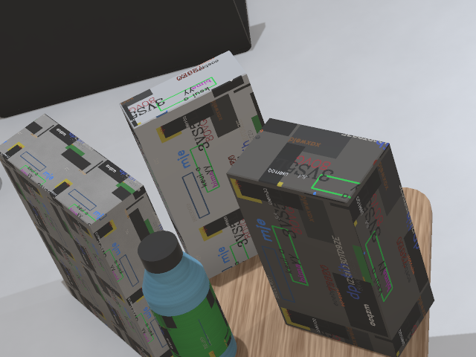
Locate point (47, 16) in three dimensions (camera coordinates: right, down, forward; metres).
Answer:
(-0.216, -0.184, 1.631)

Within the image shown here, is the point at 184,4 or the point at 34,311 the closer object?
the point at 34,311

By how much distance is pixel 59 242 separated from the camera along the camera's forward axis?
137.1 cm

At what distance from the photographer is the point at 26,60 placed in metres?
1.68

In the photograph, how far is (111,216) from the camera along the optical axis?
124.4 centimetres

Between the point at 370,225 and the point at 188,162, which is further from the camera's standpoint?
the point at 188,162

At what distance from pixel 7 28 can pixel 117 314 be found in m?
0.43

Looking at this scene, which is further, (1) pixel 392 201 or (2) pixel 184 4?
(2) pixel 184 4

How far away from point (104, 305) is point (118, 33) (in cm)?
40.0

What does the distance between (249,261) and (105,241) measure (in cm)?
15.4

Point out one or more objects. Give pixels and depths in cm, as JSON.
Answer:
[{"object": "box", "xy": [198, 155], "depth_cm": 108.5}]

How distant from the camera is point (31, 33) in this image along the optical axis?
1647 millimetres

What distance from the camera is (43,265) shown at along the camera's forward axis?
1.53 meters

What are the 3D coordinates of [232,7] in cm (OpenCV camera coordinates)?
(-0.6, -19.6, 165.1)

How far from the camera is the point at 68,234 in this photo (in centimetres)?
132.0

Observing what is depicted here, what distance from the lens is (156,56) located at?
1696 millimetres

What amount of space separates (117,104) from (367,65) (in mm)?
304

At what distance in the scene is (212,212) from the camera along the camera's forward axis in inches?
44.17
